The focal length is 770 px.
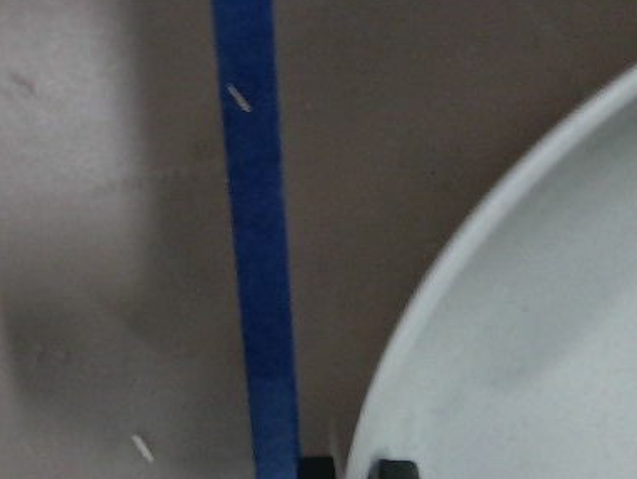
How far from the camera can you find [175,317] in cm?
15.3

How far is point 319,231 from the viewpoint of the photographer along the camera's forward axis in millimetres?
151

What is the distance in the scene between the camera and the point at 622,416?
18.0 cm

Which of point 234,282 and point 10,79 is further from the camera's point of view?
point 234,282

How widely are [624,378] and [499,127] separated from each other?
2.65 inches

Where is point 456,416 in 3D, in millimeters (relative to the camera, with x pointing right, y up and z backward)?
(30, -39, -172)

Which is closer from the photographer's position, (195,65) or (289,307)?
(195,65)

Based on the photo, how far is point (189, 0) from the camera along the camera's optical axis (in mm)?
132

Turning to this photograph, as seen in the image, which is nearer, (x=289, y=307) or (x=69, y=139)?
(x=69, y=139)

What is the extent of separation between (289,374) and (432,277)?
3.6cm

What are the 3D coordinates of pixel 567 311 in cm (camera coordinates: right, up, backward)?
(5.3, -1.5, -16.8)

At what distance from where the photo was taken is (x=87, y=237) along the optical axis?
14.3cm

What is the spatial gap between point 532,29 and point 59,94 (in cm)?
8.6

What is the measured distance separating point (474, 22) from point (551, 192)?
0.038 m

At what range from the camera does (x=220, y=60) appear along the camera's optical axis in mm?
136

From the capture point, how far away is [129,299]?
5.88 inches

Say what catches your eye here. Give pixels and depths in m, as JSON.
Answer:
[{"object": "plate", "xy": [577, 357], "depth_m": 0.172}]

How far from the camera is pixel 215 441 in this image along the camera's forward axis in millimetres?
165
